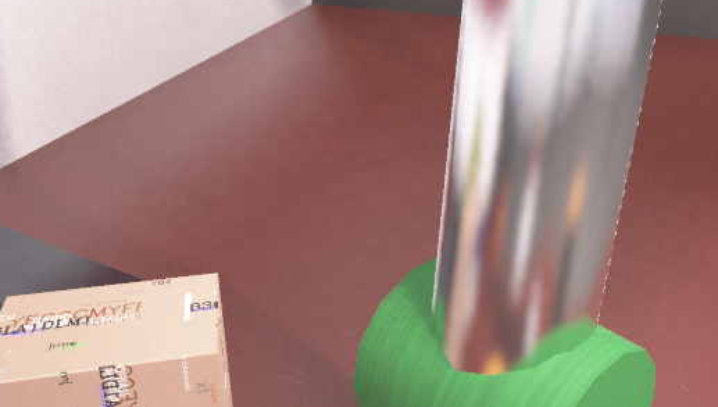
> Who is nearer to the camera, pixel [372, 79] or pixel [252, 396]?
pixel [252, 396]
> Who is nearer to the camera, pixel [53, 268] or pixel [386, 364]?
pixel [386, 364]
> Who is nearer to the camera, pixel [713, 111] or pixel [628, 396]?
pixel [628, 396]
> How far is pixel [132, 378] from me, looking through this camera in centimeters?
32.7
